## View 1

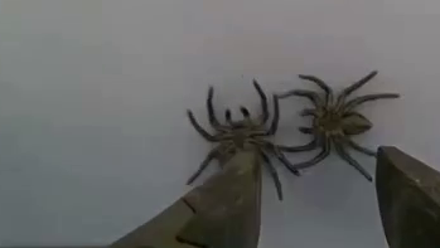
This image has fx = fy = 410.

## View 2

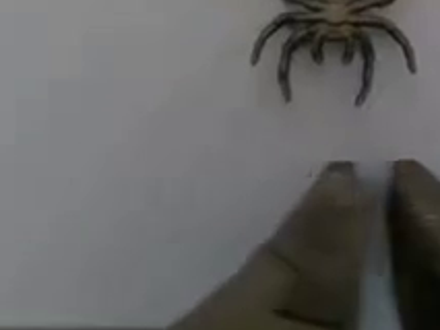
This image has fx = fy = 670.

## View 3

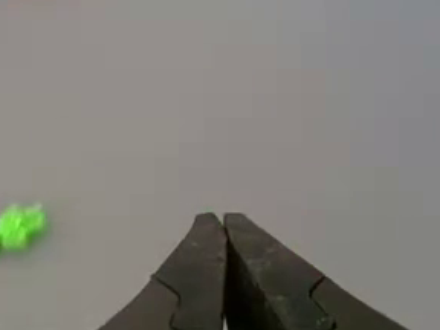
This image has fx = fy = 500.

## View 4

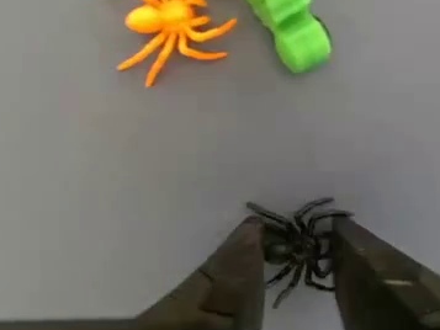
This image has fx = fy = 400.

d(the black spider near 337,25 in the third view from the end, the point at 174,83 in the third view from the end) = 0.029 meters
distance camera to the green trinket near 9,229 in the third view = 0.233 meters
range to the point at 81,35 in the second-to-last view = 0.296 meters
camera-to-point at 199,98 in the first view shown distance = 0.119 meters
